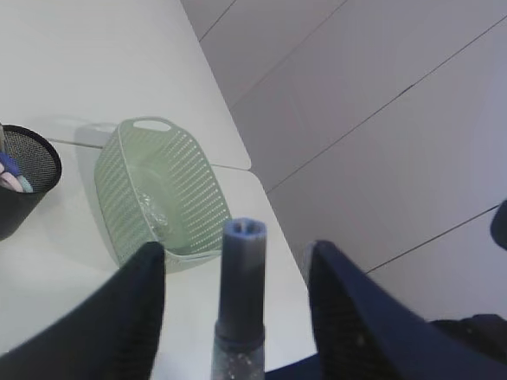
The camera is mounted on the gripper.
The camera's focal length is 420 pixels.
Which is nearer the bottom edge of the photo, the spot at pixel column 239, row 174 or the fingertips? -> The fingertips.
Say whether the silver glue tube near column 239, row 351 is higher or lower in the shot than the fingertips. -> Lower.
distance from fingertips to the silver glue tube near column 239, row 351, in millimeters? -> Approximately 21 millimeters.
